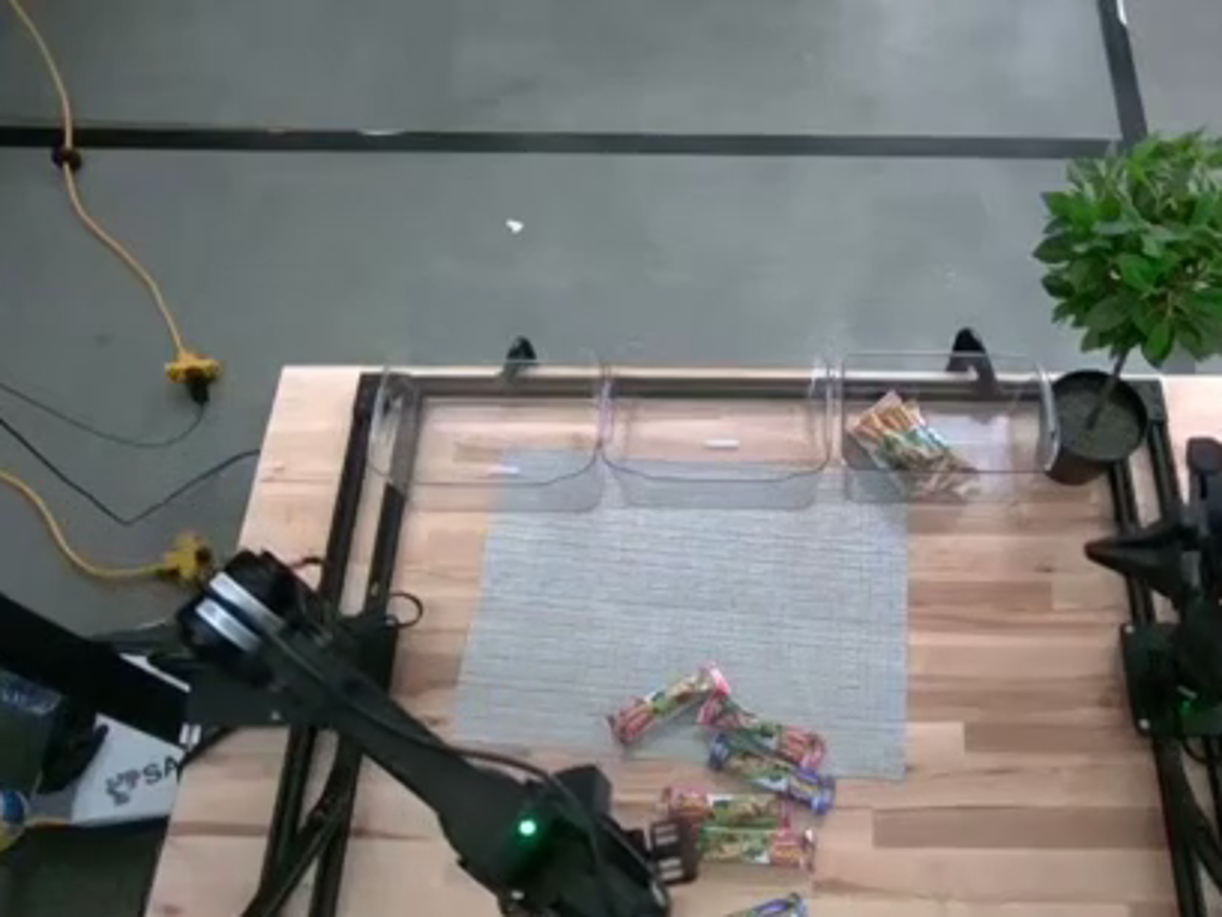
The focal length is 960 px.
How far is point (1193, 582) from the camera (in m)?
0.71
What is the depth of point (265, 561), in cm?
68.2
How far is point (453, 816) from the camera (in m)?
0.65
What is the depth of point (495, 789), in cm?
66.1
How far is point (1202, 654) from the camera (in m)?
0.67
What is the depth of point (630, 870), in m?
0.82
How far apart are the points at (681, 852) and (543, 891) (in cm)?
14.8
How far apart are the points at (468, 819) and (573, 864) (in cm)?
8.7
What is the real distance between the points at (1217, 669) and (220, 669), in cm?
69.1
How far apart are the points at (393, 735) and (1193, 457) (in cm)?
62.6
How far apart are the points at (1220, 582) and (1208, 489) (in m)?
0.08
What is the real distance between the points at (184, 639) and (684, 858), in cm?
41.4
